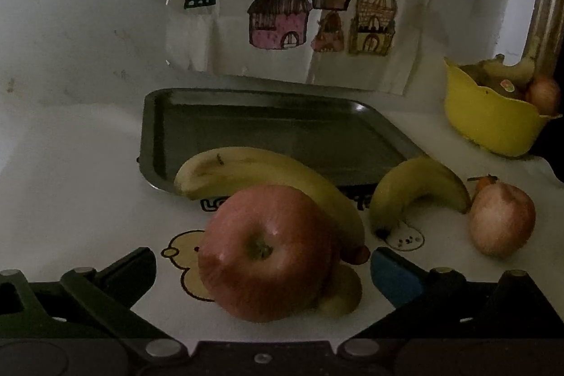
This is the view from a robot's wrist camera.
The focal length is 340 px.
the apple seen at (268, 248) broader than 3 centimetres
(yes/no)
yes
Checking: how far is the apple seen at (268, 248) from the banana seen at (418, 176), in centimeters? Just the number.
18
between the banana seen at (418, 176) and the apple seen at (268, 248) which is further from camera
banana
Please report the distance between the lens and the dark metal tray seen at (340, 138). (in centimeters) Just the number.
40
